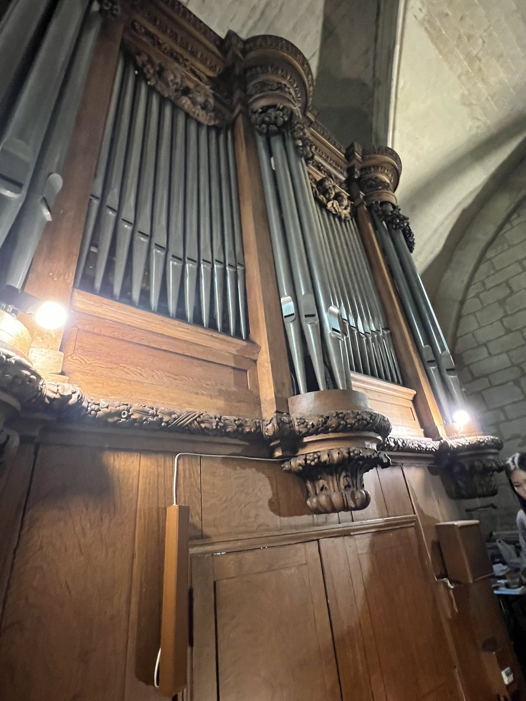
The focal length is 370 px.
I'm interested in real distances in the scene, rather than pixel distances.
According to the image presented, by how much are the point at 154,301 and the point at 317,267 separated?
1.01m

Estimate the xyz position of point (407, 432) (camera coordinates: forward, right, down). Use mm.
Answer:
(2715, 1055, 599)

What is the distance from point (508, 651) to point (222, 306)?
102 inches

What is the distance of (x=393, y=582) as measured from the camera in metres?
1.86

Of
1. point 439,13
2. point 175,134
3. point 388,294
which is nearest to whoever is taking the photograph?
point 175,134

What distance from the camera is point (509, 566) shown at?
370cm

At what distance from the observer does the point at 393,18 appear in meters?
4.35

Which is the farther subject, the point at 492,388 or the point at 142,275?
the point at 492,388

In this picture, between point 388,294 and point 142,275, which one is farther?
point 388,294

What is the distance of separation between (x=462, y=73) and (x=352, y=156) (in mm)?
2254

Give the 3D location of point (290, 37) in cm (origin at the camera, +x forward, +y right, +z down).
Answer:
(443, 33, -373)

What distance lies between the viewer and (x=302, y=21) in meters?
4.36

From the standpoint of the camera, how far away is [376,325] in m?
3.17

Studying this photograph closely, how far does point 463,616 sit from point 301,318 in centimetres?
190

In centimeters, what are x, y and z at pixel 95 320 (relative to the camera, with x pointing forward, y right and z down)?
(151, -68, -12)

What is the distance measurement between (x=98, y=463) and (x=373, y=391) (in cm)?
197

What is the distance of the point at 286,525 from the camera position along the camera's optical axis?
1.60 m

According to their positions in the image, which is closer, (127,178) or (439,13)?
(127,178)

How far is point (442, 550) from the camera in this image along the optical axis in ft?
7.30

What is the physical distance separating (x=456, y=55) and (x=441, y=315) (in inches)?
135

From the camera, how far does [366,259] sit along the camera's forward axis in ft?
12.3

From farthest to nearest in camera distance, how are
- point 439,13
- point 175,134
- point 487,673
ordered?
point 439,13 → point 175,134 → point 487,673

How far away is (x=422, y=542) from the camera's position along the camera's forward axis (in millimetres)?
2137
